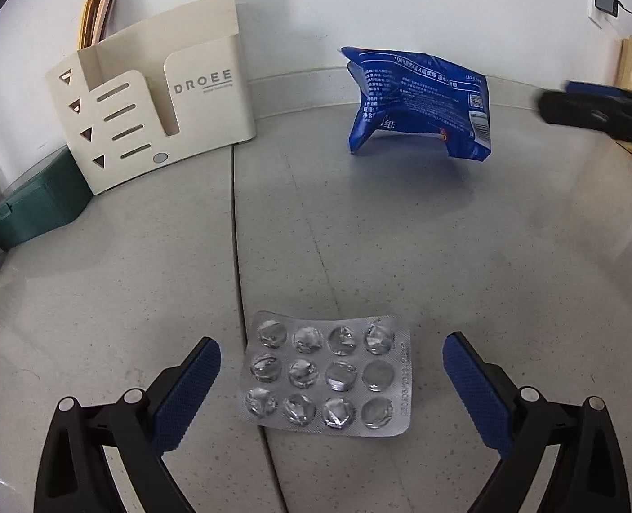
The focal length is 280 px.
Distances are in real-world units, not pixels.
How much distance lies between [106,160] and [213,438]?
282mm

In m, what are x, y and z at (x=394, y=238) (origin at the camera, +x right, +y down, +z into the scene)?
(0.050, -0.011, 0.172)

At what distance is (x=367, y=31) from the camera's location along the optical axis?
0.866 ft

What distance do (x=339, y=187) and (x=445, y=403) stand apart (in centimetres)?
16.6

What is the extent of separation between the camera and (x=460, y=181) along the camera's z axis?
0.208 meters

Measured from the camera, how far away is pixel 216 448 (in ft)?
0.331

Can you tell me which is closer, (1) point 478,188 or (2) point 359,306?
(2) point 359,306

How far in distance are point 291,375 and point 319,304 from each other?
0.137 feet

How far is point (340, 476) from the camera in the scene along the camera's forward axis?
9.1cm

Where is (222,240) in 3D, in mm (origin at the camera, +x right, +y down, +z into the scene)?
(-64, -11, 183)

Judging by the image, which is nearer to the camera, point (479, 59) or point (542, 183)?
point (542, 183)

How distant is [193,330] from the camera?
5.57 inches

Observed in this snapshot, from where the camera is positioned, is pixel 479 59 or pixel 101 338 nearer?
pixel 101 338

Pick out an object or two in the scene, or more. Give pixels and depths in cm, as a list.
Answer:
- grey counter (512, 251): 15.8 cm
- spent blister pack (327, 374): 12.2 cm

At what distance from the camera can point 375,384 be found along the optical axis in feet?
0.384

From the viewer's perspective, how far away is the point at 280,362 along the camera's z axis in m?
0.128

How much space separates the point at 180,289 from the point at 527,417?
0.182m

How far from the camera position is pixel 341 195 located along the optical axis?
0.665 ft
